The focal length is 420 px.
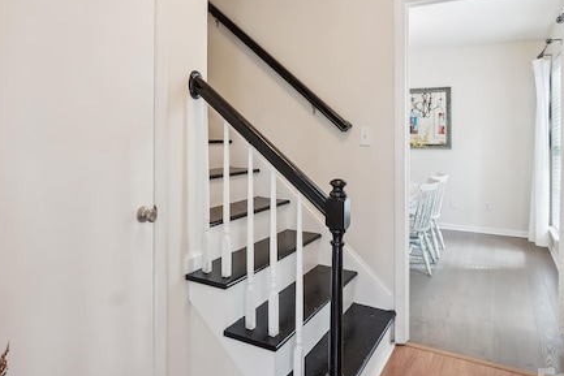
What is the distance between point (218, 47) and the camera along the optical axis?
2.93 m

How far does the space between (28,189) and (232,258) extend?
41.3 inches

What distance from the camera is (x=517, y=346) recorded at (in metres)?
2.55

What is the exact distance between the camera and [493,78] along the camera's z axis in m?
5.42

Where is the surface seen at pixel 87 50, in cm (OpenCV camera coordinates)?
(-65, -46, 137)

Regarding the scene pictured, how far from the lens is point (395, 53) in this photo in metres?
2.39

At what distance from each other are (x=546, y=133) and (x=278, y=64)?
12.4ft

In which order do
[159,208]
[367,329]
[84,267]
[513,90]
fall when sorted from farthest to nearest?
[513,90], [367,329], [159,208], [84,267]

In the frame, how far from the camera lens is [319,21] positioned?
2597mm

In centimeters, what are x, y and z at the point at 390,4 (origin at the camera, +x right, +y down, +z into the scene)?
(60, -104, 239)

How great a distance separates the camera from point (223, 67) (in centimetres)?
293

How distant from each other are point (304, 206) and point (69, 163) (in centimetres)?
157

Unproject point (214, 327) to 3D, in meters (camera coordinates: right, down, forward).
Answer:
(-0.29, 0.59, 1.82)

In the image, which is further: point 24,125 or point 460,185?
point 460,185

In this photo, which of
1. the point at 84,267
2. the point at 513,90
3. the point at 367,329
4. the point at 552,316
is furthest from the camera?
the point at 513,90

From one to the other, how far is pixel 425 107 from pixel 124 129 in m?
5.09

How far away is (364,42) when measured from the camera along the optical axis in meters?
2.47

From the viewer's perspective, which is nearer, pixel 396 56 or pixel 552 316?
pixel 396 56

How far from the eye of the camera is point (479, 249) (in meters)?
4.77

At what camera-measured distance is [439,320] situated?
9.43 ft

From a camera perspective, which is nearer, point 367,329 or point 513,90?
point 367,329

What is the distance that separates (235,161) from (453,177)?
151 inches

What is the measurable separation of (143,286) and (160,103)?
73 centimetres
